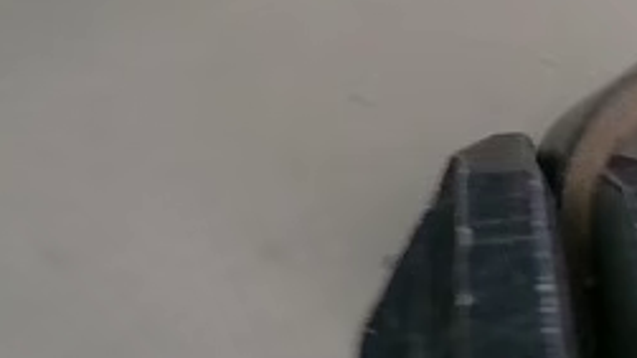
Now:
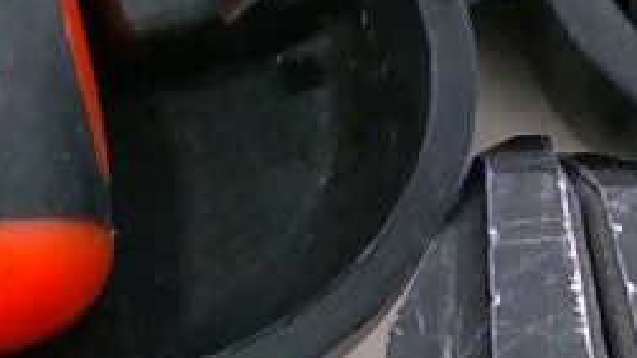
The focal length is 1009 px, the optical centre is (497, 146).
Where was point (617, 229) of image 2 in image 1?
moved
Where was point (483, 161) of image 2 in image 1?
on the gripper
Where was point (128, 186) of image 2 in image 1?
out of view
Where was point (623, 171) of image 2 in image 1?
on the gripper
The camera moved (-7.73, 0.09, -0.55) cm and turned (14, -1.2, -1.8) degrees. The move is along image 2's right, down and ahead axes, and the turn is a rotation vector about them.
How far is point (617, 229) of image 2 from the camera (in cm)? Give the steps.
In image 1: it moved, so can't triangulate
Depth by eye ≈ 7.7 cm
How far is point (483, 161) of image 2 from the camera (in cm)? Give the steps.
In image 1: it moves with the camera, so can't triangulate
Depth by eye ≈ 9.0 cm
